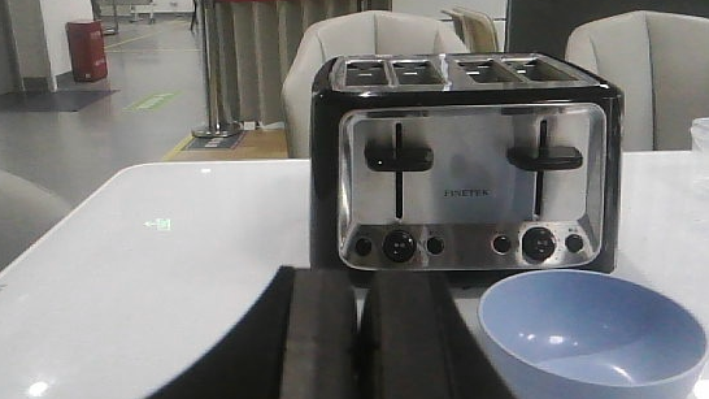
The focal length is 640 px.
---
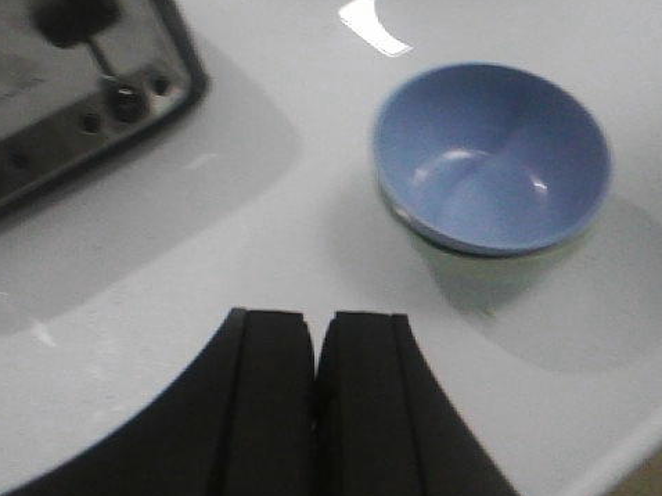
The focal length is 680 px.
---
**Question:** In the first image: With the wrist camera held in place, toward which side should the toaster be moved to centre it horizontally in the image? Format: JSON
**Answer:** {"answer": "left"}

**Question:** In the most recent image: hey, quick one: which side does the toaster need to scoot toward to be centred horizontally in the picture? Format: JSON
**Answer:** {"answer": "right"}

